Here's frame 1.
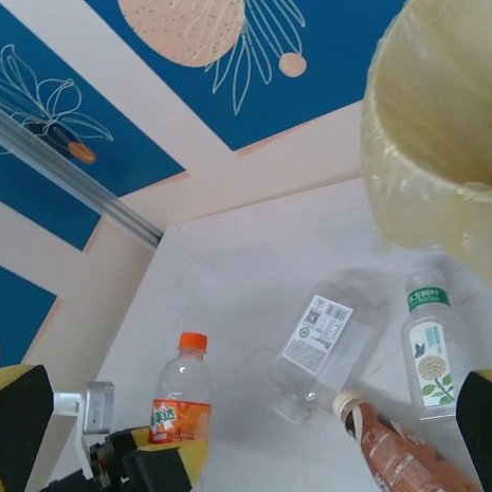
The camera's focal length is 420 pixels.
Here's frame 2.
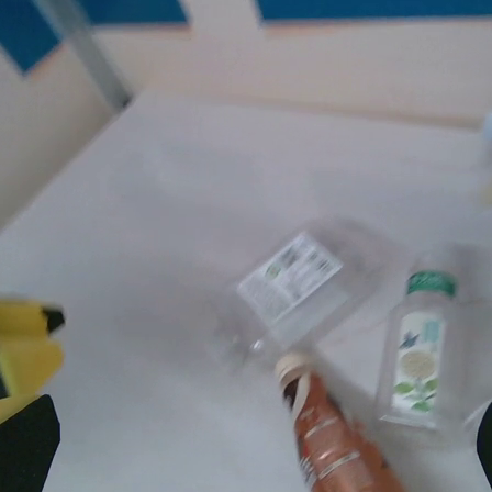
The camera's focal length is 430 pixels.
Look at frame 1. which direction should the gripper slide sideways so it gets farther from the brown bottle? Left
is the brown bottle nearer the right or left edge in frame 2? Right
